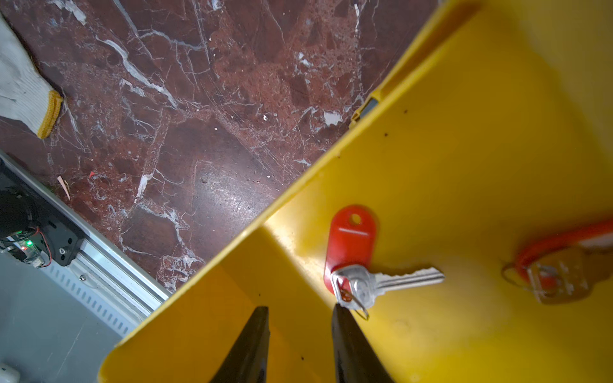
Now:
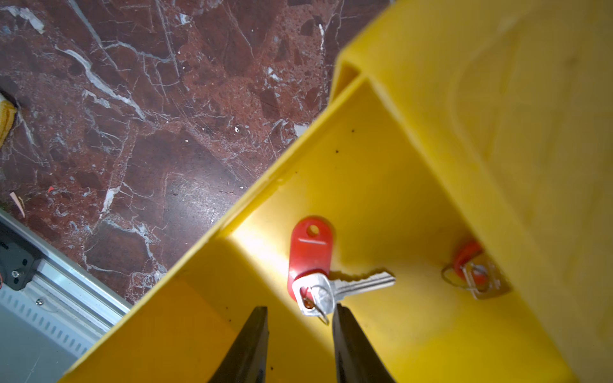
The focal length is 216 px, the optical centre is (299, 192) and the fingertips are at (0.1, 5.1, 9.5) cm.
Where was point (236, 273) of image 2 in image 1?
[272, 261]
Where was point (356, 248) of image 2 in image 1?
[401, 240]
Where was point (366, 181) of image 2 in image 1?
[418, 168]
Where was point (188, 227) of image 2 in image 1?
[216, 214]
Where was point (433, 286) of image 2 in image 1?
[489, 286]
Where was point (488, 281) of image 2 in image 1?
[557, 284]
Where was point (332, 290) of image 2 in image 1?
[372, 283]
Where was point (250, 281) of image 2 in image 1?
[286, 270]
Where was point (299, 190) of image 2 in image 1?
[343, 177]
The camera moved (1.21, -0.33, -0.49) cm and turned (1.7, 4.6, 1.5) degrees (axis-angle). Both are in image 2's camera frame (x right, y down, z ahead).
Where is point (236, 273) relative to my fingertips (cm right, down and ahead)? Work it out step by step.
Same point in image 1: (272, 261)
Lens distortion: small
Without the rotation = (272, 261) rotated by (-1.7, -4.6, -1.5) degrees = (256, 270)
Shift in x = 256 − 236 = 20 px
Pixels from centre = 256 − 299 = -43 px
Depth = (focal length × move right − pixels from centre × move ahead) / shift = (216 × 1.21 − (-43) × (-0.49)) / 20 = (261.36 − 21.07) / 20 = 240.29 / 20 = 12.0 cm
Right of the camera ≈ -3.5 cm
Down from the camera ≈ 4.2 cm
From the fingertips = (right, down, depth) − fingertips = (-3.5, 4.2, 12.0) − (0.1, 5.1, 9.5) = (-3.6, -0.9, 2.5) cm
Between the fingers? no
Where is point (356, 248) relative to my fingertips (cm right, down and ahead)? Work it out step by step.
Same point in image 1: (401, 240)
Lens distortion: small
Without the rotation = (401, 240) rotated by (-1.7, -4.6, -1.5) degrees = (382, 243)
Shift in x = 382 − 356 = 26 px
Pixels from centre = 382 − 299 = 83 px
Depth = (focal length × move right − pixels from centre × move ahead) / shift = (216 × 1.21 − 83 × (-0.49)) / 26 = (261.36 − (-40.67)) / 26 = 302.03 / 26 = 11.6 cm
Right of the camera ≈ 3.1 cm
Down from the camera ≈ 2.8 cm
From the fingertips = (right, down, depth) − fingertips = (3.1, 2.8, 11.6) − (0.1, 5.1, 9.5) = (3.0, -2.3, 2.1) cm
Between the fingers? no
